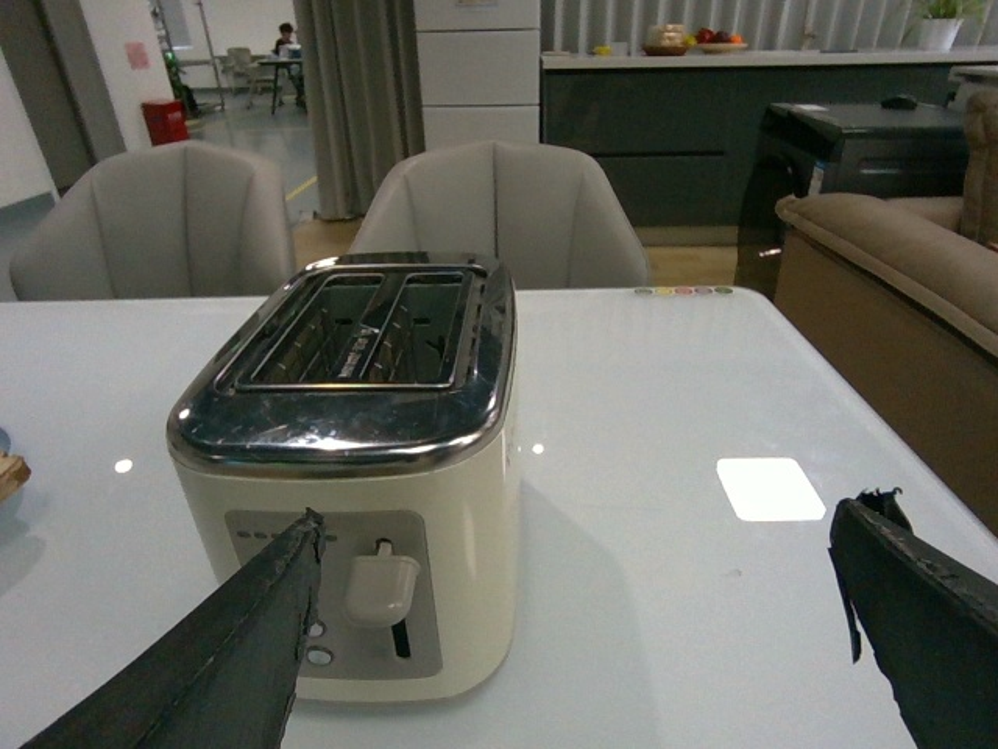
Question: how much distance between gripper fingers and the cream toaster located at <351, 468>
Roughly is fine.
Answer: Roughly 6 inches.

